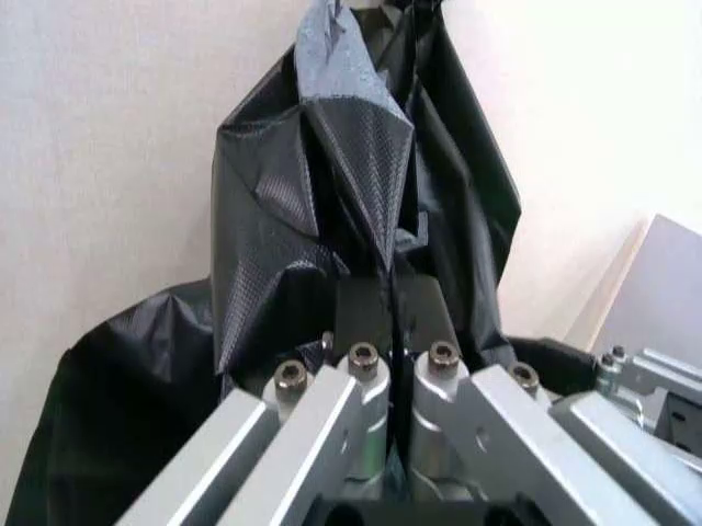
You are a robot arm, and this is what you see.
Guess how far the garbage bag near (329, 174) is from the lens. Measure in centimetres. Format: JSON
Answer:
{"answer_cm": 11.8}
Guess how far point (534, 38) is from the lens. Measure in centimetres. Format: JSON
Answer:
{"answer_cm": 36.2}
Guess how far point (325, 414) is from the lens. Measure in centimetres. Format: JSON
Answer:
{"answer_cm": 7.2}
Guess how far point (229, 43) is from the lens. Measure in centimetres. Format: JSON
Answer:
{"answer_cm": 25.2}
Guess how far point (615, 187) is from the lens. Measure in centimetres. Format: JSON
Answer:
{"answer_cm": 52.2}
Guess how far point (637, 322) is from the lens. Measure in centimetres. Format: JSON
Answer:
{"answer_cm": 65.7}
